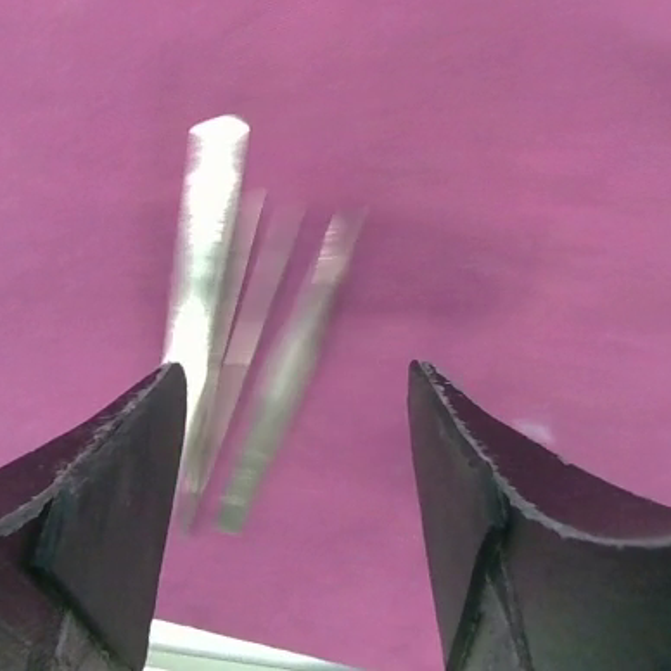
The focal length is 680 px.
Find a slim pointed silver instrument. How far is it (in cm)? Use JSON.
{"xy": [287, 369], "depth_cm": 22.3}
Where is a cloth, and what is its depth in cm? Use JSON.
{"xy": [580, 64], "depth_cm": 18.3}
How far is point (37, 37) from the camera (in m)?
0.20
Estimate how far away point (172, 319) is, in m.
0.22
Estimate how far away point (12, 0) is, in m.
0.20
